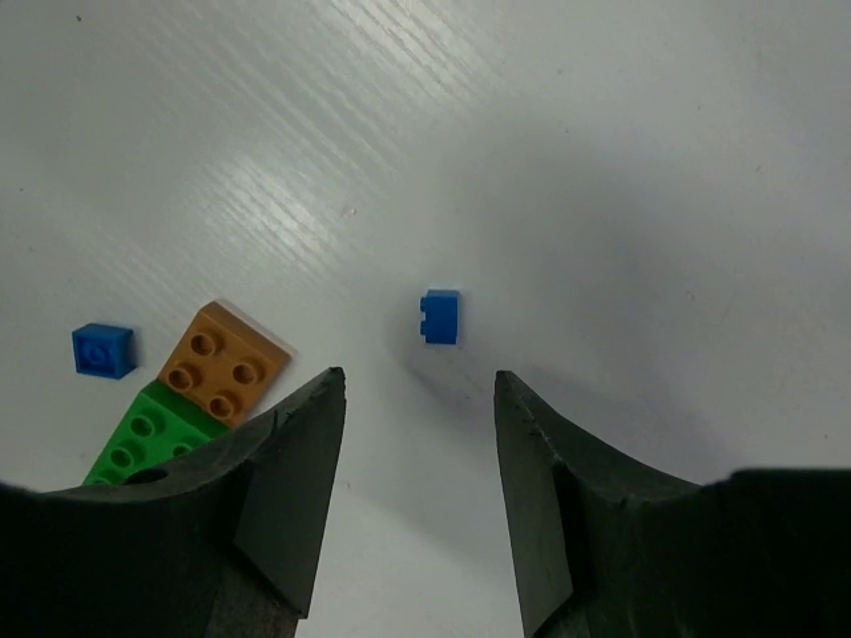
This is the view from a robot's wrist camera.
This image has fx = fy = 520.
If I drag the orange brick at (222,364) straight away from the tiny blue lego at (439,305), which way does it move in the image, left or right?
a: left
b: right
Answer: a
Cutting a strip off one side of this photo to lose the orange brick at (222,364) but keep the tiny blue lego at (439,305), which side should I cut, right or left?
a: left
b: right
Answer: a
